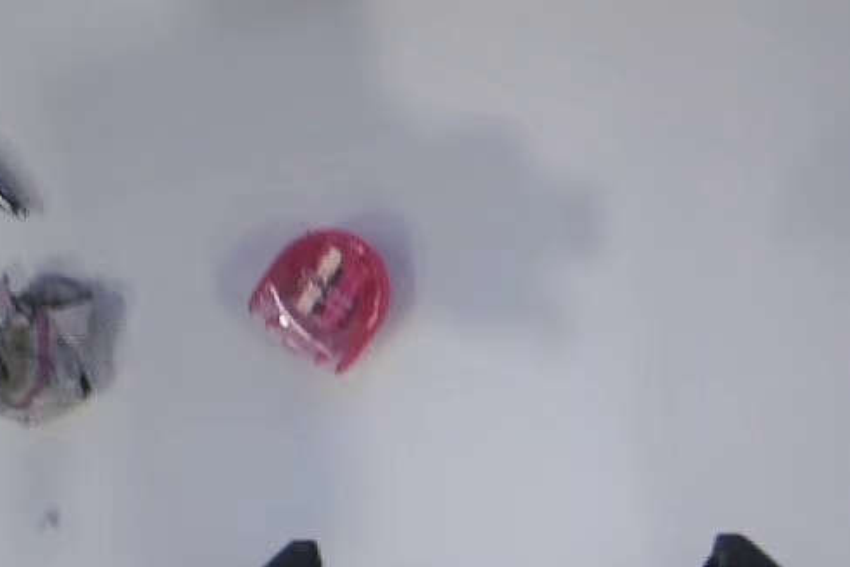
(1) How wide is the pink sharpener, so I know how far to open the claw (centimetres)?
Solution: Around 3.8cm, I'd say.
(2) What's the distance from my viewpoint to the pink sharpener (centimetres)?
Solution: Around 26.3cm.
(3) What's the distance to the paper scrap from the camera position (centimetres)?
Solution: That's 25.2cm.
